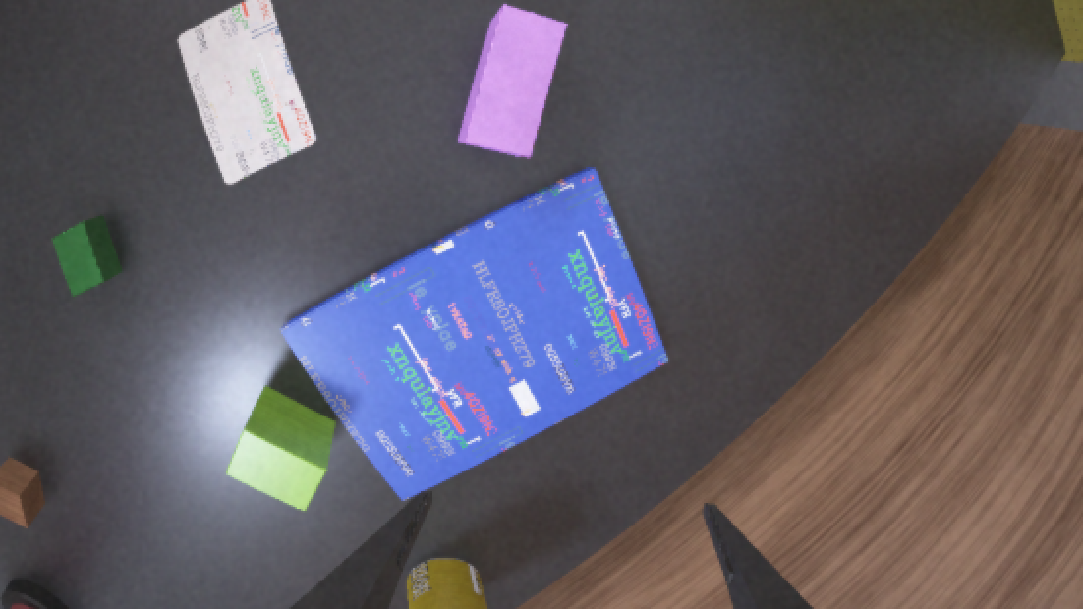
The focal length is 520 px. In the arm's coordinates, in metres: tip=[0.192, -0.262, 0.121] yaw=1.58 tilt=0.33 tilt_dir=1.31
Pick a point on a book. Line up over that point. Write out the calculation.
Book: at (482, 336)
Where the gripper would land: (501, 361)
Error right in the picture ≈ -0.010 m
Error up in the picture ≈ 0.015 m
Picture right, in the arm's axes = (cos(yaw), sin(yaw)) = (cos(1.58), sin(1.58)) = (-0.009, 1.000)
Picture up, in the arm's axes = (-sin(yaw), cos(yaw)) = (-1.000, -0.009)
Move = error right × picture right + error up × picture up = -0.010 × (-0.009, 1.000) + 0.015 × (-1.000, -0.009) = (-0.015, -0.010) m
Goal = tip + move = (0.192, -0.262) + (-0.015, -0.010) = (0.177, -0.272) m
Distance to move = √((-0.015)² + (-0.010)²) = 0.018 m
Lined up before moving (within 0.02 m)? 0.018 < 0.02, so yes
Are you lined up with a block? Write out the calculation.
Block: at (284, 448)
Where the gripper would land: (501, 361)
Error right in the picture ≈ -0.117 m
Error up in the picture ≈ -0.023 m
Picture right, in the arm's axes = (cos(yaw), sin(yaw)) = (cos(1.58), sin(1.58)) = (-0.009, 1.000)
Picture up, in the arm's axes = (-sin(yaw), cos(yaw)) = (-1.000, -0.009)
Move = error right × picture right + error up × picture up = -0.117 × (-0.009, 1.000) + (-0.023) × (-1.000, -0.009) = (0.024, -0.117) m
Goal = tip + move = (0.192, -0.262) + (0.024, -0.117) = (0.216, -0.379) m
Distance to move = √(0.024² + (-0.117)²) = 0.119 m
Lined up (within 0.02 m)? 0.119 ≥ 0.02, so no
